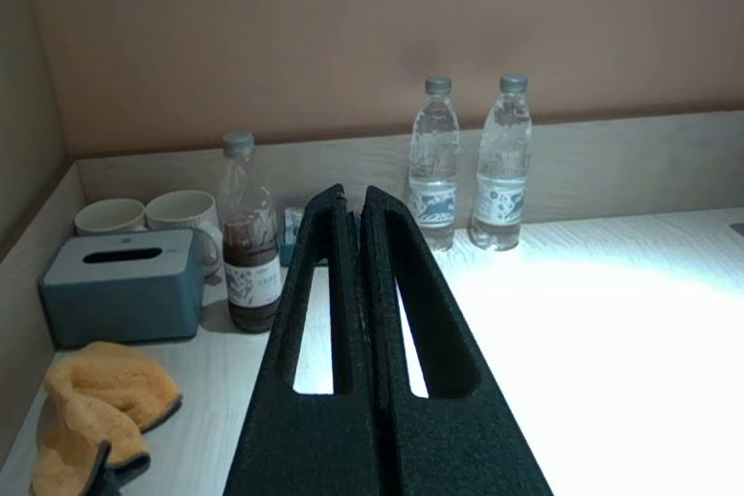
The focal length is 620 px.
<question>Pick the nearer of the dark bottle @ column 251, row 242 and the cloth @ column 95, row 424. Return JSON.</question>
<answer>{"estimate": "cloth"}</answer>
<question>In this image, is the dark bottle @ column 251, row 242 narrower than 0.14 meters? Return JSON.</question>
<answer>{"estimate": true}</answer>
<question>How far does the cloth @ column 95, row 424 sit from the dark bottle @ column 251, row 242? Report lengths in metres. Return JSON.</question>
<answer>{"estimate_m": 0.238}</answer>
